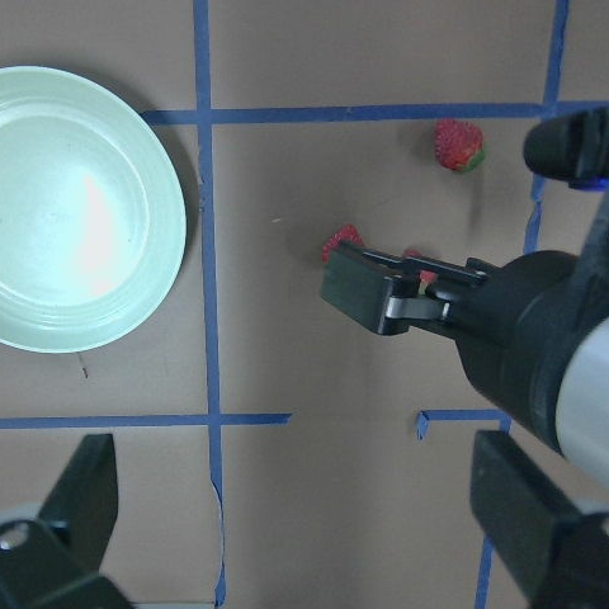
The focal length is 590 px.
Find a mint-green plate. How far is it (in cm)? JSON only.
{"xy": [41, 199], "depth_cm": 42.3}
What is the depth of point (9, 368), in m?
0.468
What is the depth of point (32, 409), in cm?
47.9
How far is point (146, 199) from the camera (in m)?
0.420
